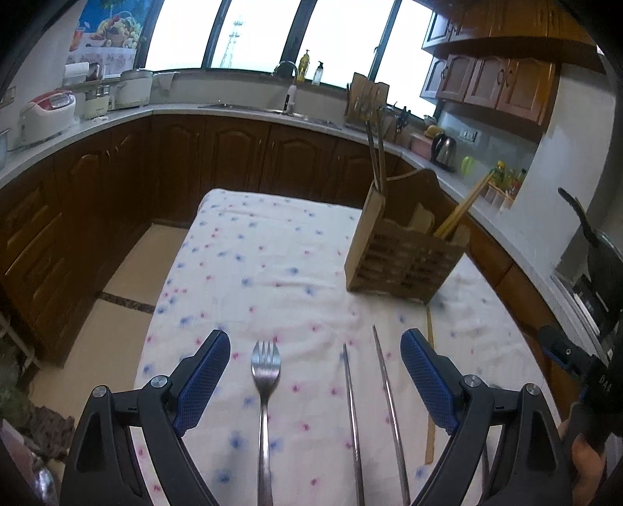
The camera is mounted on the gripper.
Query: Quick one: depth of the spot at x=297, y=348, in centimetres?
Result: Its depth is about 24.4 centimetres.
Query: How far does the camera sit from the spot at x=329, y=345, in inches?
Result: The camera is 10.1 inches from the spot at x=329, y=345.
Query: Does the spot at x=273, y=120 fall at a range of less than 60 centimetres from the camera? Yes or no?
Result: No
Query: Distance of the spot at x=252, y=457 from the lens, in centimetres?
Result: Somewhere near 14.6 centimetres.
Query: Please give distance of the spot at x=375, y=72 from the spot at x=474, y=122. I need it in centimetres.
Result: 85.4 centimetres
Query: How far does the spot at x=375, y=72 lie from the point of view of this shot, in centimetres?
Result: 139.4 centimetres, roughly.
